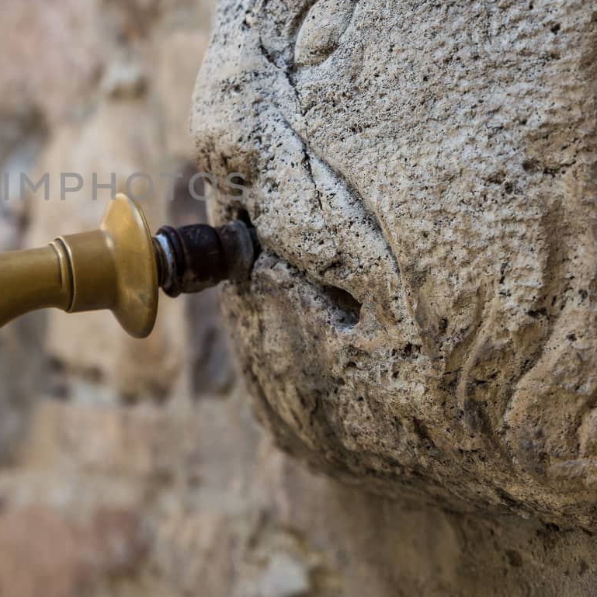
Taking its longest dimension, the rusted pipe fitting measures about 1.4 inches.
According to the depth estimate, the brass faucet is 21.7 inches from the camera.
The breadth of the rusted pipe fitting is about 0.9 inches.
